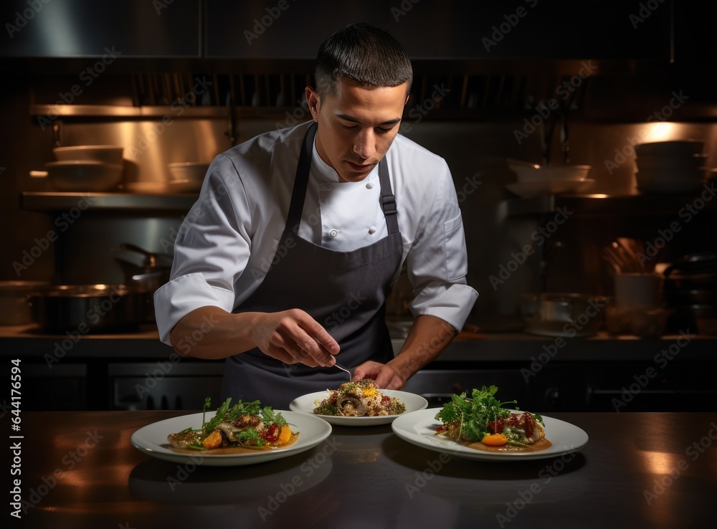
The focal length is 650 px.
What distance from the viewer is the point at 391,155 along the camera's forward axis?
6.72 ft

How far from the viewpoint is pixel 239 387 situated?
1847mm

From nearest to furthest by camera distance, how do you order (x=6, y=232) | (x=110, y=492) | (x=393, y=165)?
(x=110, y=492)
(x=393, y=165)
(x=6, y=232)

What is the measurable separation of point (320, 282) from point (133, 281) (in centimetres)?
182

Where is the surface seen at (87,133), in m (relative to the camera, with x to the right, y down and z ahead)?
(-1.45, -0.70, 3.50)

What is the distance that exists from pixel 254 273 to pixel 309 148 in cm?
41

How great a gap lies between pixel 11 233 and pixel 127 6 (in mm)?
1383

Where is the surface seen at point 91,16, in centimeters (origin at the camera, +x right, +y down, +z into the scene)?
(-119, -111, 292)

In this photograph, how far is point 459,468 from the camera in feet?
3.63

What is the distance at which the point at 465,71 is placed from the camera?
10.0ft

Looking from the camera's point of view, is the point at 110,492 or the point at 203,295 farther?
the point at 203,295

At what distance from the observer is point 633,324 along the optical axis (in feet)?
9.77

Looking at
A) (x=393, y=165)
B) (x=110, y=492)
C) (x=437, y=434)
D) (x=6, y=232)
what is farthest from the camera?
(x=6, y=232)

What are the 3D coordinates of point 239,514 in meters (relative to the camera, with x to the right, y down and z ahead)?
(-0.16, 0.35, 0.90)

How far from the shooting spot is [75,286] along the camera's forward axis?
10.9 feet

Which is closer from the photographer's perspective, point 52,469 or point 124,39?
point 52,469

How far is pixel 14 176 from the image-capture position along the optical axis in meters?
3.47

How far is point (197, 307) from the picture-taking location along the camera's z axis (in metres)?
1.60

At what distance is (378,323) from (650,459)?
1.04 m

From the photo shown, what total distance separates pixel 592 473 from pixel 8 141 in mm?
3422

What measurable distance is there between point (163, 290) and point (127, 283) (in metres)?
1.93

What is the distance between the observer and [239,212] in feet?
6.07
